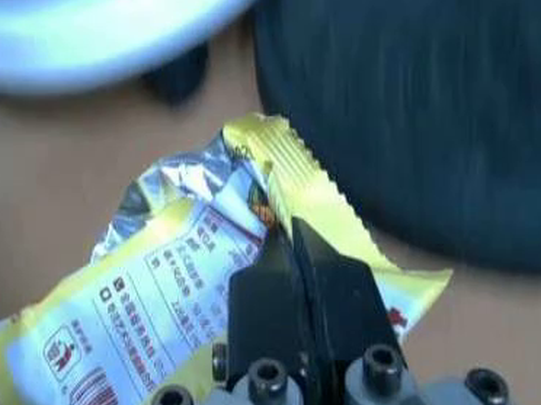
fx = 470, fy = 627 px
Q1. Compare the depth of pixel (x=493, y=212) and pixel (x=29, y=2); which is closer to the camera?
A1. pixel (x=493, y=212)

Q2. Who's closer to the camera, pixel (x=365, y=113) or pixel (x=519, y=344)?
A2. pixel (x=519, y=344)

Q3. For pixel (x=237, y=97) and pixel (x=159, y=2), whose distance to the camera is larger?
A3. pixel (x=237, y=97)

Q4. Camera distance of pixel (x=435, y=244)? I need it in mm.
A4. 313

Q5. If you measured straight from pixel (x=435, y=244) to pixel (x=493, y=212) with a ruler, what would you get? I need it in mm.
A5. 37

